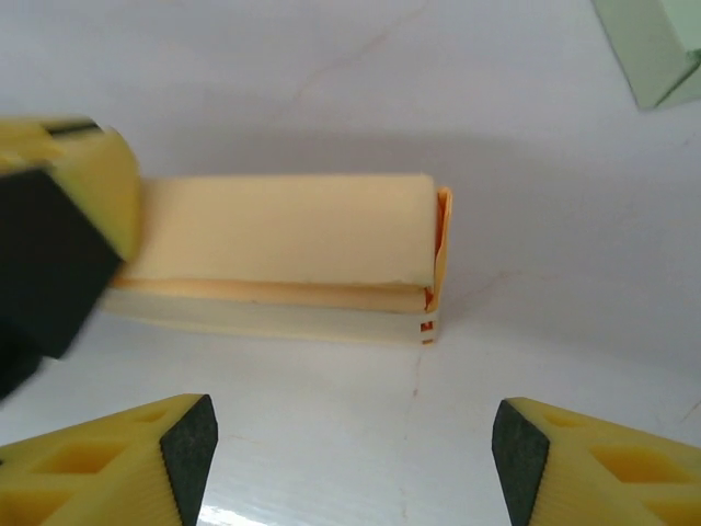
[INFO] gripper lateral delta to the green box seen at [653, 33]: Right 0.145m.
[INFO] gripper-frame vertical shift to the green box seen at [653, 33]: Up 0.079m.
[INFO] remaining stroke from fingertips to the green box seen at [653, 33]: 0.168m.
